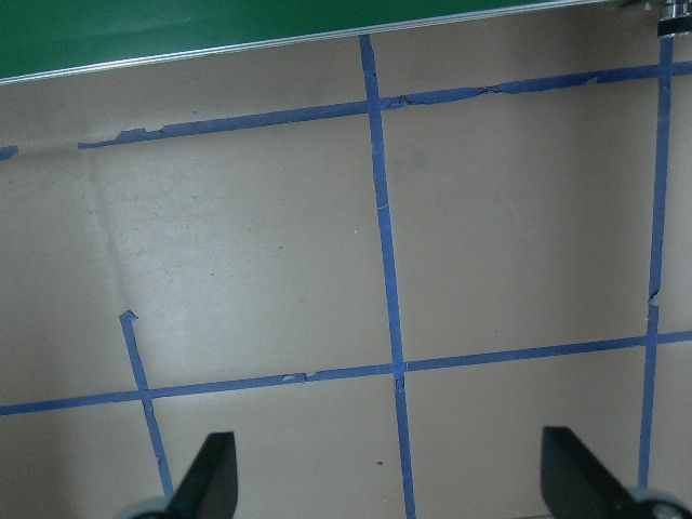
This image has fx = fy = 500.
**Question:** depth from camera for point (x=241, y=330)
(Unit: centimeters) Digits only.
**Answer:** 47.0

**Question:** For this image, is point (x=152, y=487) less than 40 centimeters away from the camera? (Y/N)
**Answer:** N.

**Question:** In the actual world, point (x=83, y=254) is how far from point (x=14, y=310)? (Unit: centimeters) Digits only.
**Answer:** 9.1

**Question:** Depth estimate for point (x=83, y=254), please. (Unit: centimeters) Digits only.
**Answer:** 44.9

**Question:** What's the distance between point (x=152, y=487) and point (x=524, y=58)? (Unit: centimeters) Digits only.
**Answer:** 54.1

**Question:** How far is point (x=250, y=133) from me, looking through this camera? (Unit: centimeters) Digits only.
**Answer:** 42.0

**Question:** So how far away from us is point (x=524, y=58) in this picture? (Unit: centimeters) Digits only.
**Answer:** 40.5

